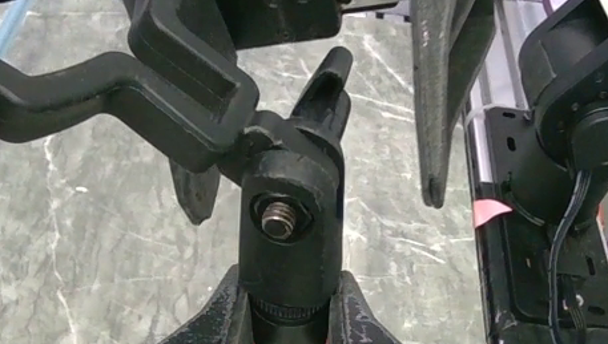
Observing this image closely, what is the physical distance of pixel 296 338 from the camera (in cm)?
12.0

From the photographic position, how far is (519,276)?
0.37 meters

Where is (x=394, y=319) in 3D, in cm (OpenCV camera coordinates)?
(5.7, 9.2, 35.2)

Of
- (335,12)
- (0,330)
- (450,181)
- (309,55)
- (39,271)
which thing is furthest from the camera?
(309,55)

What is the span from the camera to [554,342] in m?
0.34

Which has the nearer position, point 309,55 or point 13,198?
point 13,198

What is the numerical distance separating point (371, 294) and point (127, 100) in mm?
292

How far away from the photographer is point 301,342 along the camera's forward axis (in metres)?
0.12

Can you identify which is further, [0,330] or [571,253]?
[571,253]

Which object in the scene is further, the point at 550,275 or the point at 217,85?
the point at 550,275

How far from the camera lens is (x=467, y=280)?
374mm

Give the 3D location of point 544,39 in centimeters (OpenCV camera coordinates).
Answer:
(14.3, -7.8, 34.0)

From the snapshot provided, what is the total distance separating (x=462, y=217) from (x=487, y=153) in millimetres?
68

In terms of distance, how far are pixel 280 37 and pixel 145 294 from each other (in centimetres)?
21.2

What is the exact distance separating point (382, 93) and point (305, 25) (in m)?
0.31

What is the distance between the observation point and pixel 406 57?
540 millimetres

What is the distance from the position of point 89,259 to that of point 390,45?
335 mm

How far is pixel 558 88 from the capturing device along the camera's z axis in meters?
0.31

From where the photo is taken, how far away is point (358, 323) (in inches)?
3.99

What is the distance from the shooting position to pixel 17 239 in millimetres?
377

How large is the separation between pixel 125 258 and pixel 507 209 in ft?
0.86

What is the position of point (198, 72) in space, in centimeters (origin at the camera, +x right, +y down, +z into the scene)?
(-1.9, -1.8, 10.8)

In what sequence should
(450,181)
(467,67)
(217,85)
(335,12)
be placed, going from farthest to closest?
(450,181), (335,12), (467,67), (217,85)
